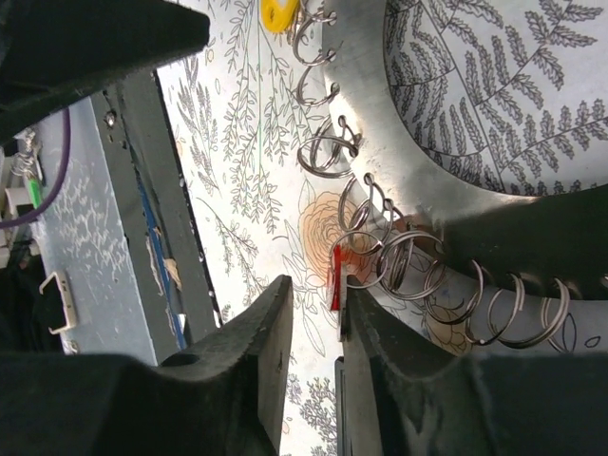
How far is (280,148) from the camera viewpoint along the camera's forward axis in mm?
184

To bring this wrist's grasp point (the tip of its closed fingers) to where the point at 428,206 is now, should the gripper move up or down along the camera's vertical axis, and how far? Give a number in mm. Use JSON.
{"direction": "up", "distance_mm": 27}

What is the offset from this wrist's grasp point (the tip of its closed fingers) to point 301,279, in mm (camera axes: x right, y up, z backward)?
(-5, -4, -39)

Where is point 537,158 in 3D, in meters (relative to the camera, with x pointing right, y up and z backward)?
(0.062, 0.018, -0.106)

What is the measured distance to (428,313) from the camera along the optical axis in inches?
5.47

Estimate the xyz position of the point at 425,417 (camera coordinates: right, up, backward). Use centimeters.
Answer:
(1.5, -2.3, -4.9)

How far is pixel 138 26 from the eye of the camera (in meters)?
0.15

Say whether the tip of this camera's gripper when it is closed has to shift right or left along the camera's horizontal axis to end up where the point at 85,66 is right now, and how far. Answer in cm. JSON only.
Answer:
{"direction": "left", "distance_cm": 7.7}

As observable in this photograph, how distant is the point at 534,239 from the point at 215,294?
7.61 inches

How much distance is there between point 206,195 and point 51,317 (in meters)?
0.54

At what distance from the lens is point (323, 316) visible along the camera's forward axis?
18.1 centimetres

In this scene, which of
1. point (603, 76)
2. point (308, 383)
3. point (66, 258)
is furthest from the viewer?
point (66, 258)

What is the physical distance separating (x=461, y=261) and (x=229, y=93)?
141 millimetres

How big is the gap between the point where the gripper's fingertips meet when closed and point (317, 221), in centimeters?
3.3

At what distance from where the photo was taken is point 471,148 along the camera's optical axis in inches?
4.68

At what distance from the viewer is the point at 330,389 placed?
0.609 feet

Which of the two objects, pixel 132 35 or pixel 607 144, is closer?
pixel 607 144

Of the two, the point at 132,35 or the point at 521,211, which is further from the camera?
the point at 132,35

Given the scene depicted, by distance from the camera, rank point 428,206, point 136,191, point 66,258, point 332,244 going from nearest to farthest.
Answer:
point 428,206 < point 332,244 < point 136,191 < point 66,258

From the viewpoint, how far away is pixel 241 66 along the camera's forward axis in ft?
0.64

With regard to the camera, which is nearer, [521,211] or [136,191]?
[521,211]

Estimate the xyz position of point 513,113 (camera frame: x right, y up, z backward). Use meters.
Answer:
(0.057, 0.031, -0.109)

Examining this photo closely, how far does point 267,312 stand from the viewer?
10.5 centimetres

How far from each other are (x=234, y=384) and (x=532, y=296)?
3.58 inches

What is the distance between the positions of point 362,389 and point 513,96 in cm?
8.5

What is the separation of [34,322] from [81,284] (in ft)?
1.71

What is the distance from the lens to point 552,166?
0.340 ft
